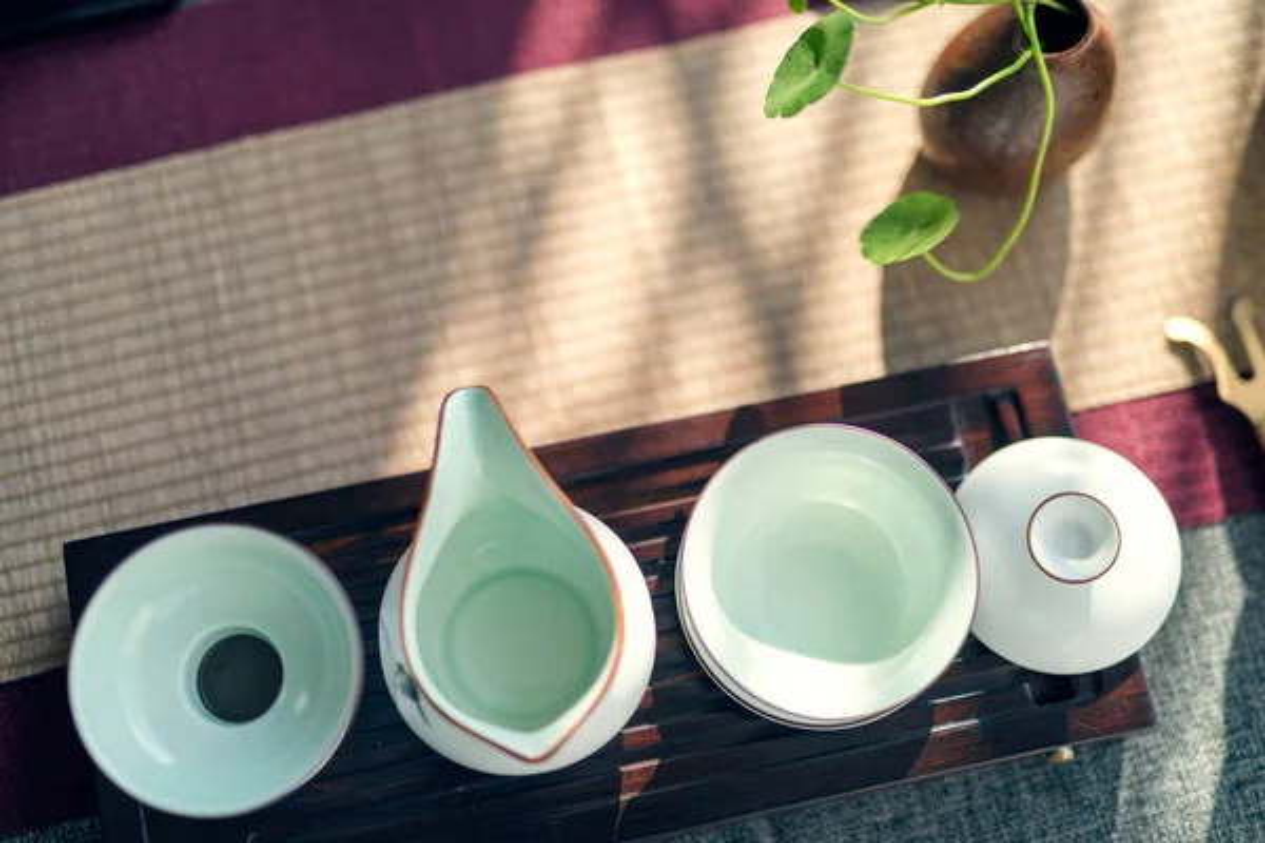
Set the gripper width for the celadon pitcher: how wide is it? Approximately 8.1 centimeters.
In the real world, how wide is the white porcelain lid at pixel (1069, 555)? Approximately 7.3 centimeters.
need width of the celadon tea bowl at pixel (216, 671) Approximately 8.8 centimeters.
